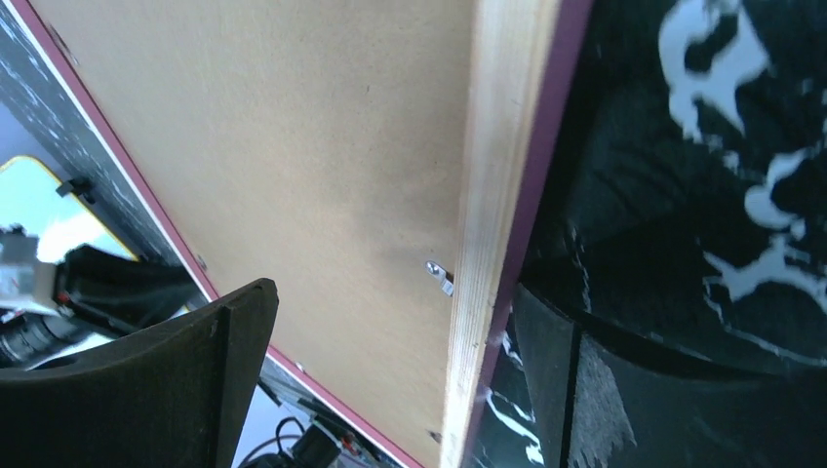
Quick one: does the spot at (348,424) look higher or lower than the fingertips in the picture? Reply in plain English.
The spot at (348,424) is lower in the picture.

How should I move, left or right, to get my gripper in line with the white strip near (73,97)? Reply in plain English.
Relative to the end effector, the white strip near (73,97) falls on the left.

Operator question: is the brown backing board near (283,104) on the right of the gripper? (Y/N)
N

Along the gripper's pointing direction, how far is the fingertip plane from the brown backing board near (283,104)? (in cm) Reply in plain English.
The approach-axis offset between the TCP and the brown backing board near (283,104) is 6.7 centimeters.

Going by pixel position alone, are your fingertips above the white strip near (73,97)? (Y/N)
N.

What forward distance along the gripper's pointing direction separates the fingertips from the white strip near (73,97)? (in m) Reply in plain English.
Moving straight along its axis, the tool tip reaches the level of the white strip near (73,97) after 0.213 meters.

